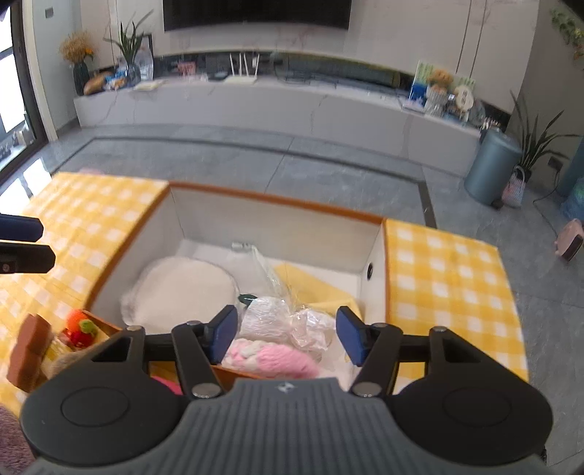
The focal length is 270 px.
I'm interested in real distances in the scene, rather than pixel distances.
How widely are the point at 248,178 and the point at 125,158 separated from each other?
2.766 feet

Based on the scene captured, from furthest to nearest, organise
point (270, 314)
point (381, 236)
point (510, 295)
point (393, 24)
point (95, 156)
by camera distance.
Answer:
point (95, 156)
point (393, 24)
point (510, 295)
point (381, 236)
point (270, 314)

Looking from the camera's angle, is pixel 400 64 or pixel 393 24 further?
pixel 400 64

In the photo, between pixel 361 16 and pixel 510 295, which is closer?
pixel 510 295

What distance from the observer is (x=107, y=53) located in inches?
58.12

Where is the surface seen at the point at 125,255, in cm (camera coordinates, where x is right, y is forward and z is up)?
(-19.1, 28.1, -1.1)

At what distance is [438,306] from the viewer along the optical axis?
0.368m

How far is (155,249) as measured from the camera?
1.127 feet

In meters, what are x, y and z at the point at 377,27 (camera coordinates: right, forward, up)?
(0.515, 1.140, 1.260)

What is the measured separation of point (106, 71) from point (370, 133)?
2.221 m

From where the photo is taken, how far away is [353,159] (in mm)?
1429

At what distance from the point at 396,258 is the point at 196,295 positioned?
31.3 cm

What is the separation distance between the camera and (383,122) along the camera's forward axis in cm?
136.5

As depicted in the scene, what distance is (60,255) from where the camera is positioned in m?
0.387

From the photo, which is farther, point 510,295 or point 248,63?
point 248,63

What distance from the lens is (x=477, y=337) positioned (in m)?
0.328

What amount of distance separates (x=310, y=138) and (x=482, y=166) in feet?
3.377

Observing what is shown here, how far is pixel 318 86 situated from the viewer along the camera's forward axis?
4.660 ft

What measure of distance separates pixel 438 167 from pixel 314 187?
851mm

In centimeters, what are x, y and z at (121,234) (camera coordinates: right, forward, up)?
(-30.1, 42.8, 2.1)

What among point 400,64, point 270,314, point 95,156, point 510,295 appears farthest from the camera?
point 95,156

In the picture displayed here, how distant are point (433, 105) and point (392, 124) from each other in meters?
0.303

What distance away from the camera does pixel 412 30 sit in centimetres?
108.5
